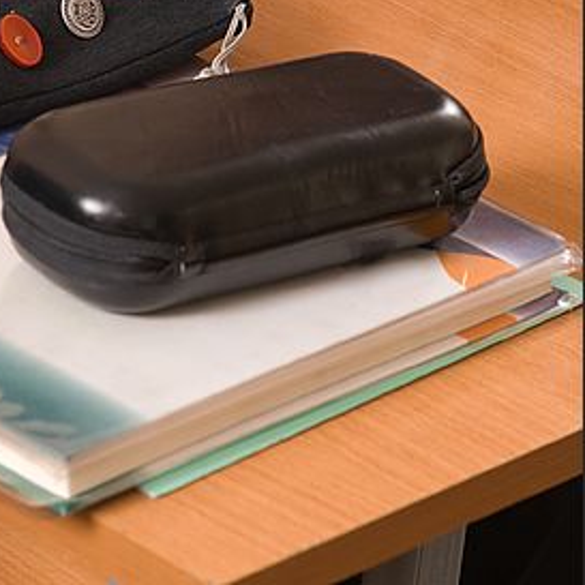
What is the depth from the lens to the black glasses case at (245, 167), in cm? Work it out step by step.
Edges: (8, 235), (475, 121)
Real size parallel to the image plane ≈ 16.0 cm
Size in pixels = √((475 − 8)² + (235 − 121)²) = 481 px
Focal length ≈ 3880 px
Depth = focal length × real size / size in pixels = 3880 × 16.0 / 481 = 129.1 cm
